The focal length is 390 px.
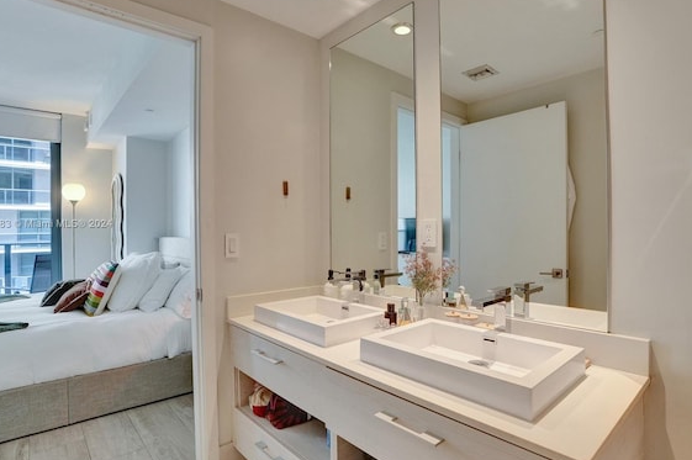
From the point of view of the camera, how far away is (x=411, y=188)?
1865 mm

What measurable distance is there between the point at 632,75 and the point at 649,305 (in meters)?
0.70

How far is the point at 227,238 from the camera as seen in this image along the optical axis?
194cm

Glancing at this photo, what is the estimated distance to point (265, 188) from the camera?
6.82 ft

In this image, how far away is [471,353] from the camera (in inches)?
54.9

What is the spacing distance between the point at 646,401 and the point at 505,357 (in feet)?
1.33

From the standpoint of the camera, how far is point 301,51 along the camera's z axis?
2.22 m

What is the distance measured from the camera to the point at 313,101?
89.7 inches

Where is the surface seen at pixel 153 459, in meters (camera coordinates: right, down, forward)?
(-1.05, 1.25, 2.13)

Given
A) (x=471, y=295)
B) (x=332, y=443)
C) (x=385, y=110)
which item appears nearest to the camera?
(x=332, y=443)

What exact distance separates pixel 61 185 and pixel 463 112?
491 centimetres

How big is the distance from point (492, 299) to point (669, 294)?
508 millimetres

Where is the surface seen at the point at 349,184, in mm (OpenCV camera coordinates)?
(23, -261, 2197)

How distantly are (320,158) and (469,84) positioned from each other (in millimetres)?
971

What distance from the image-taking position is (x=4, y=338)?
7.87 feet

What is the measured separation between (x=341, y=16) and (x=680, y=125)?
5.27 feet

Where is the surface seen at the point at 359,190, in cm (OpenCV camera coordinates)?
(8, -22, 217)

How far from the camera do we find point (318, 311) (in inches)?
83.3

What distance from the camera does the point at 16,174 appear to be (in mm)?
4387

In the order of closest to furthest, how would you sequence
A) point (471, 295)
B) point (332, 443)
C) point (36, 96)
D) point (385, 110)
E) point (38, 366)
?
point (332, 443)
point (471, 295)
point (385, 110)
point (38, 366)
point (36, 96)

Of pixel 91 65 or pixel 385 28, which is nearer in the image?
pixel 385 28

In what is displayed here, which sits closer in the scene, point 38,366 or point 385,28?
point 385,28

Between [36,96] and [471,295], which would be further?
[36,96]
